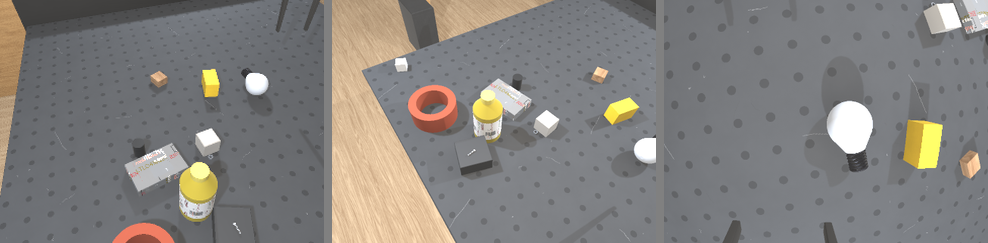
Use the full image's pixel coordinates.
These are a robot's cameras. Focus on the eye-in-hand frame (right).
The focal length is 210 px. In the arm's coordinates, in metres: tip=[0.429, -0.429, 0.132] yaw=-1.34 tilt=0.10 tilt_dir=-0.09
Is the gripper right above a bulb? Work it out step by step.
Bulb: pixel (851, 132)
Where the gripper would land: (784, 167)
Error right in the picture ≈ 0.075 m
Error up in the picture ≈ 0.060 m
Picture right, in the arm's axes = (cos(yaw), sin(yaw)) = (cos(-1.34), sin(-1.34)) = (0.229, -0.973)
Picture up, in the arm's axes = (-sin(yaw), cos(yaw)) = (0.973, 0.229)
Move = error right × picture right + error up × picture up = 0.075 × (0.229, -0.973) + 0.060 × (0.973, 0.229) = (0.076, -0.059) m
Target = tip + move = (0.429, -0.429) + (0.076, -0.059) = (0.505, -0.488) m
Distance to move = √(0.076² + (-0.059)²) = 0.096 m
Lined up (within 0.02 m)? 0.096 ≥ 0.02, so no
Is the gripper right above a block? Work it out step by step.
Block: pixel (922, 144)
Where the gripper would land: (784, 167)
Error right in the picture ≈ 0.182 m
Error up in the picture ≈ 0.041 m
Picture right, in the arm's axes = (cos(yaw), sin(yaw)) = (cos(-1.34), sin(-1.34)) = (0.229, -0.973)
Picture up, in the arm's axes = (-sin(yaw), cos(yaw)) = (0.973, 0.229)
Move = error right × picture right + error up × picture up = 0.182 × (0.229, -0.973) + 0.041 × (0.973, 0.229) = (0.082, -0.168) m
Target = tip + move = (0.429, -0.429) + (0.082, -0.168) = (0.511, -0.597) m
Distance to move = √(0.082² + (-0.168)²) = 0.187 m
Lined up (within 0.02 m)? 0.187 ≥ 0.02, so no
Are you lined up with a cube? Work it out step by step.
Cube: pixel (941, 18)
Where the gripper would land: (784, 167)
Error right in the picture ≈ 0.222 m
Error up in the picture ≈ 0.222 m
Picture right, in the arm's axes = (cos(yaw), sin(yaw)) = (cos(-1.34), sin(-1.34)) = (0.229, -0.973)
Picture up, in the arm's axes = (-sin(yaw), cos(yaw)) = (0.973, 0.229)
Move = error right × picture right + error up × picture up = 0.222 × (0.229, -0.973) + 0.222 × (0.973, 0.229) = (0.267, -0.165) m
Target = tip + move = (0.429, -0.429) + (0.267, -0.165) = (0.696, -0.594) m
Distance to move = √(0.267² + (-0.165)²) = 0.314 m
Lined up (within 0.02 m)? 0.314 ≥ 0.02, so no
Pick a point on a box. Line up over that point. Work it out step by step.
Box: pixel (977, 10)
Where the gripper would land: (784, 167)
Error right in the picture ≈ 0.331 m
Error up in the picture ≈ 0.272 m
Picture right, in the arm's axes = (cos(yaw), sin(yaw)) = (cos(-1.34), sin(-1.34)) = (0.229, -0.973)
Picture up, in the arm's axes = (-sin(yaw), cos(yaw)) = (0.973, 0.229)
Move = error right × picture right + error up × picture up = 0.331 × (0.229, -0.973) + 0.272 × (0.973, 0.229) = (0.340, -0.260) m
Target = tip + move = (0.429, -0.429) + (0.340, -0.260) = (0.769, -0.689) m
Distance to move = √(0.340² + (-0.260)²) = 0.428 m
Lined up already (within 0.02 m)? 0.428 ≥ 0.02, so no
